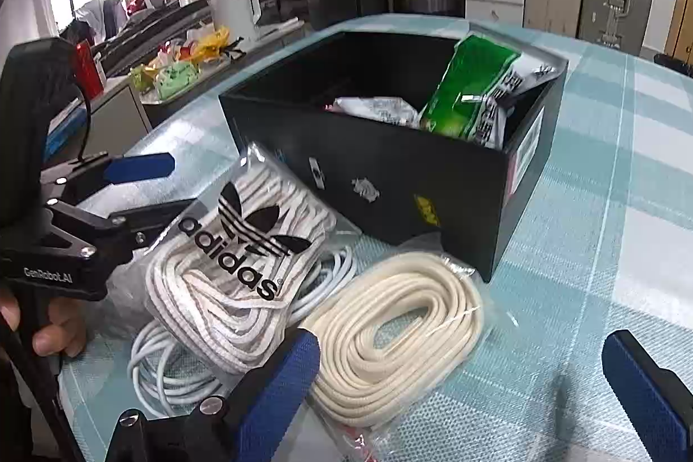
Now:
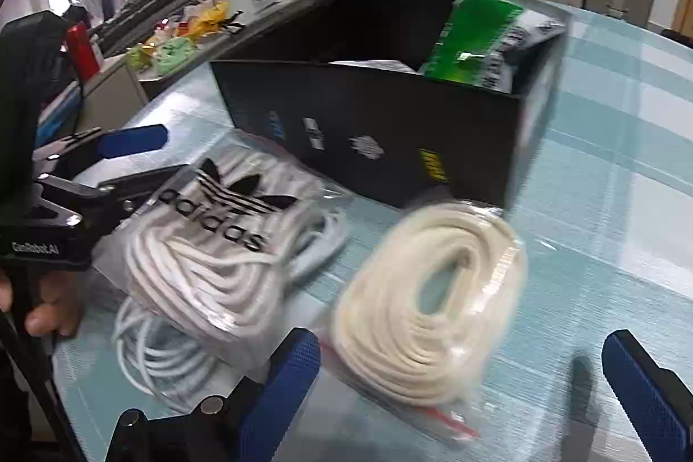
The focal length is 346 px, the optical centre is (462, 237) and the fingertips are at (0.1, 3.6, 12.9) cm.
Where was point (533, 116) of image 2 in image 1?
[524, 163]
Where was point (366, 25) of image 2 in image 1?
[368, 62]
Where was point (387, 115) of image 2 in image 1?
[384, 163]
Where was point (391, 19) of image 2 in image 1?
[391, 57]
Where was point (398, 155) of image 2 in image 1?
[394, 199]
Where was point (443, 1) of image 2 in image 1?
[441, 43]
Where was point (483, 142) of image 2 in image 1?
[474, 191]
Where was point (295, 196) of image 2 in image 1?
[308, 238]
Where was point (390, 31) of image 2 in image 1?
[390, 68]
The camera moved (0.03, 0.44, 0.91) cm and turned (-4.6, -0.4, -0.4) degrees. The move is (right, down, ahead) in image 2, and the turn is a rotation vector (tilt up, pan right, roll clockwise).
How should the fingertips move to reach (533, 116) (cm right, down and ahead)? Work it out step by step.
In image 1: (524, 163)
Lens distortion: too large to triangulate
Depth by eye ≈ 13.3 cm
Right of the camera ≈ 2.9 cm
Down from the camera ≈ -4.9 cm
From the fingertips = (right, down, depth) - fingertips = (2.9, -4.9, 13.3) - (0.1, 3.6, 12.9) = (2.8, -8.5, 0.4) cm
Would closing now pinch that exact spot? no
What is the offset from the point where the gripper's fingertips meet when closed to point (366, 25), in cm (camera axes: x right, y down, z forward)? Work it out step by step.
In image 1: (368, 62)
Lens distortion: too large to triangulate
Depth by eye ≈ 21.5 cm
Right of the camera ≈ -7.1 cm
Down from the camera ≈ -15.8 cm
From the fingertips = (right, down, depth) - fingertips = (-7.1, -15.8, 21.5) - (0.1, 3.6, 12.9) = (-7.2, -19.4, 8.6) cm
Would closing now pinch that exact spot? no
